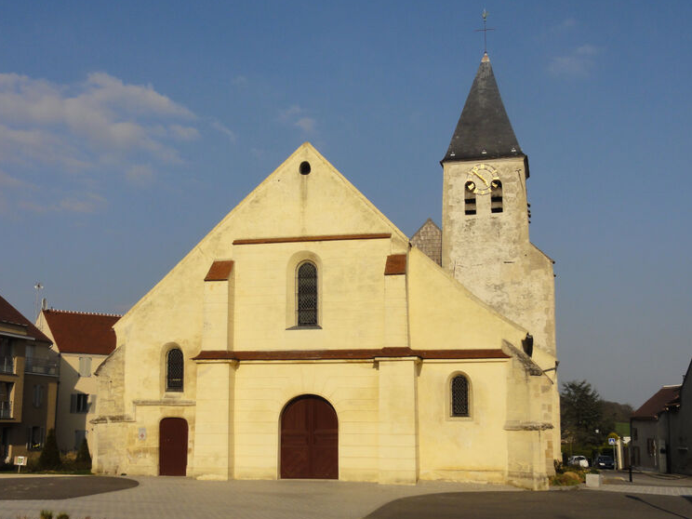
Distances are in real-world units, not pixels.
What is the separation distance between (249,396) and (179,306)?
13.7ft

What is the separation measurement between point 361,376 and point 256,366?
11.7ft

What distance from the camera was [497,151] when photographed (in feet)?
123

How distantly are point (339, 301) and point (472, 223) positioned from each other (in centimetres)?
1323

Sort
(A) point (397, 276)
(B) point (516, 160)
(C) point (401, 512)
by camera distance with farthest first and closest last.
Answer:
(B) point (516, 160) → (A) point (397, 276) → (C) point (401, 512)

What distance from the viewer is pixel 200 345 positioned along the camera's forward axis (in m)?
26.3

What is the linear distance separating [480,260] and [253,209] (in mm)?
13587

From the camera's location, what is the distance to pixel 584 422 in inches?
3113

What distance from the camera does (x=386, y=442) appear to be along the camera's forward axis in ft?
77.8

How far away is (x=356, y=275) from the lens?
84.3 ft

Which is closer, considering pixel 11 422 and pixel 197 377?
pixel 197 377

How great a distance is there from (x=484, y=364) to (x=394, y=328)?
3156 millimetres

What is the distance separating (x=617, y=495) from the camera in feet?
72.1

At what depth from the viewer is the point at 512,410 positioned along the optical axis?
24.2 m

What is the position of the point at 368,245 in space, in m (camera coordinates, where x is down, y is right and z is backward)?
(-0.49, 0.77, -25.87)

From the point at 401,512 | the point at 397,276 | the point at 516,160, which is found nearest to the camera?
the point at 401,512

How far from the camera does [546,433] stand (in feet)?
81.9

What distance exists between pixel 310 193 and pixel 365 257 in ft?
10.0

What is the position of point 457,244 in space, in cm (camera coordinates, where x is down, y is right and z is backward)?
(-74, 535, -3681)

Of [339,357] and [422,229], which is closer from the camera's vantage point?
[339,357]

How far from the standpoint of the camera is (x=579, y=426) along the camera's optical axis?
7944 centimetres

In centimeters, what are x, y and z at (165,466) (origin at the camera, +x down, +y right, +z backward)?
(706, -617, -2599)

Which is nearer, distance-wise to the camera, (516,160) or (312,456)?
(312,456)
